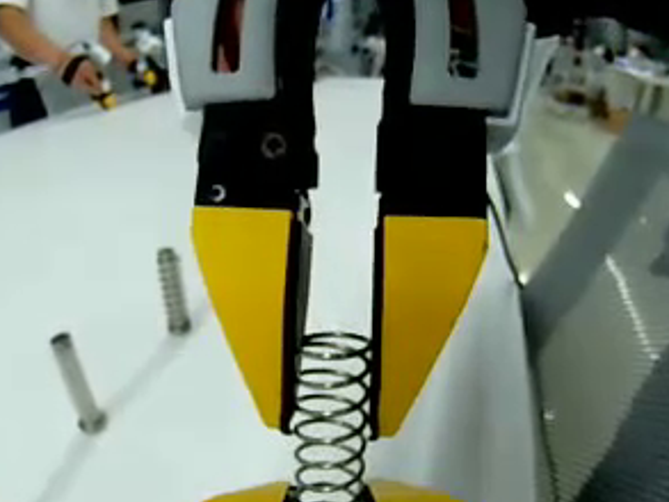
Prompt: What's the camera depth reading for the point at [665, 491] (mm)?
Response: Around 148 millimeters.

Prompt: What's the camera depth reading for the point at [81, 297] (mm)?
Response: Around 343 millimeters.

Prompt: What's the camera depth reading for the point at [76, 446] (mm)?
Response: Around 213 millimeters.

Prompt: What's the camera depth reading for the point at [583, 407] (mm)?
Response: Around 240 millimeters.

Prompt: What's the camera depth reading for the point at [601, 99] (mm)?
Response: Around 4138 millimeters.

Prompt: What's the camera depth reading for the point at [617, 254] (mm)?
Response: Around 271 millimeters.

